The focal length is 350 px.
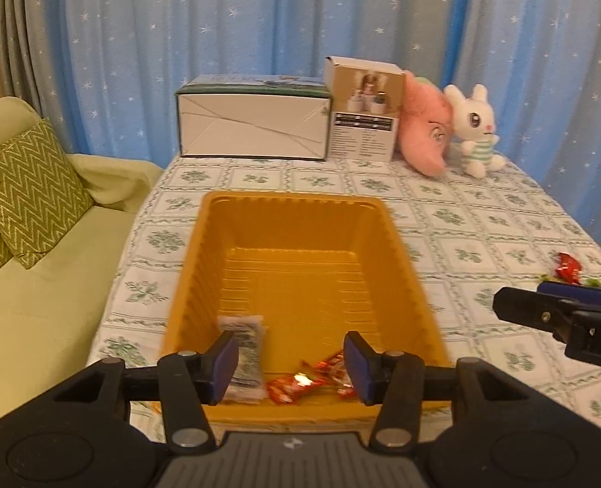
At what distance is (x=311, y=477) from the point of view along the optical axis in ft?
0.162

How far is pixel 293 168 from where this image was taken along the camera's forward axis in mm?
598

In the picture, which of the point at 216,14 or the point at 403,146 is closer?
the point at 403,146

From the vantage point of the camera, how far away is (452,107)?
0.607 m

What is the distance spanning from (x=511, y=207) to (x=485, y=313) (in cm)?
31.1

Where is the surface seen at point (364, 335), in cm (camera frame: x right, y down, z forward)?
(6.3, 9.0, 33.1)

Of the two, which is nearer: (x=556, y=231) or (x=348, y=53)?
(x=556, y=231)

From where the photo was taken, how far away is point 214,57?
33.43 inches

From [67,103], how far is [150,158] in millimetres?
422

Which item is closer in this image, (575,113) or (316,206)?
(316,206)

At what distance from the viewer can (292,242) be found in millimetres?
420

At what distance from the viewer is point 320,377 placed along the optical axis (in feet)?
0.881

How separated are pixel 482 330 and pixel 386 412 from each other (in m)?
0.331

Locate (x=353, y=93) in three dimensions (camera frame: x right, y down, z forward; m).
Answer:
(0.095, -0.270, 0.575)

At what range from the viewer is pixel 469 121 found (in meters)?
0.589

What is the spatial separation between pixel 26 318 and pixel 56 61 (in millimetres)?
901

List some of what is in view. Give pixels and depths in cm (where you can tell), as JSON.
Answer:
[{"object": "orange ribbed plastic tray", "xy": [399, 258], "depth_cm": 33.1}, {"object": "table", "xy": [464, 221], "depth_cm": 50.5}, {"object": "clear snack packet", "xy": [250, 355]}, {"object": "loose red candy", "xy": [567, 267], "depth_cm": 40.4}, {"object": "deep orange plastic tray", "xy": [408, 281], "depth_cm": 30.5}]

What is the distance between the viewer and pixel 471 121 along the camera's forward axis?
58.7 cm
